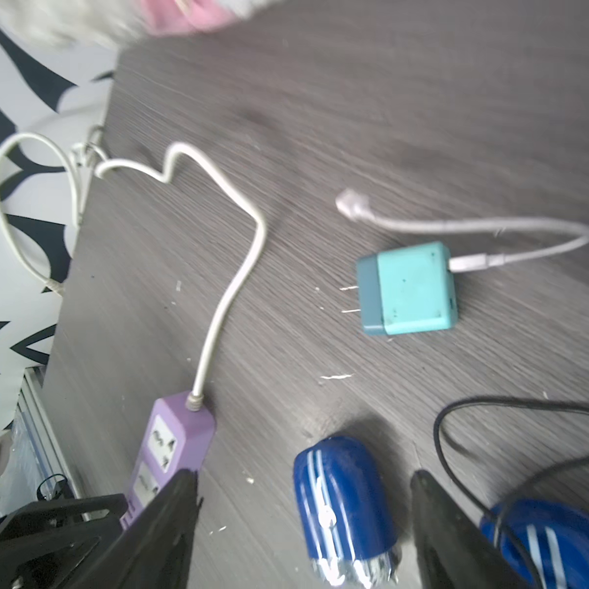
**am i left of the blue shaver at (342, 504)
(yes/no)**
Yes.

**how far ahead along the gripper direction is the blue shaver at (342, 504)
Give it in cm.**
5.1 centimeters.

